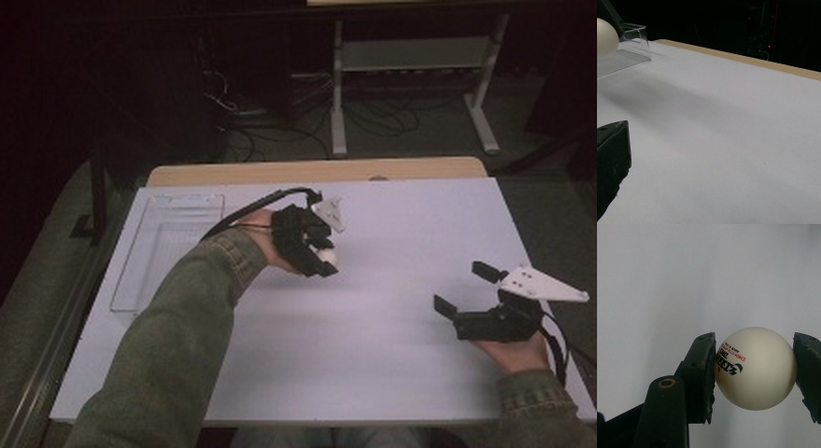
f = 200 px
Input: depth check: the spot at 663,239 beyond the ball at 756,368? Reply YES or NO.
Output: YES.
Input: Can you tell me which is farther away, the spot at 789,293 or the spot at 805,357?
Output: The spot at 789,293.
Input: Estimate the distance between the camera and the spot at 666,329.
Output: 24.8 centimeters.
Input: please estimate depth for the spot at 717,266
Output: 24.8 centimeters.
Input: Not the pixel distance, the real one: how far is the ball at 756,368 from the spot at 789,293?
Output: 17.5 centimeters.
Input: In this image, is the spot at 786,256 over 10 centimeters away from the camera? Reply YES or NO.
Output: YES.
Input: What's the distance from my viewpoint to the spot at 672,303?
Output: 25.3 centimeters.
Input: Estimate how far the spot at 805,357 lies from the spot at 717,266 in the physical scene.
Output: 19.9 centimeters.
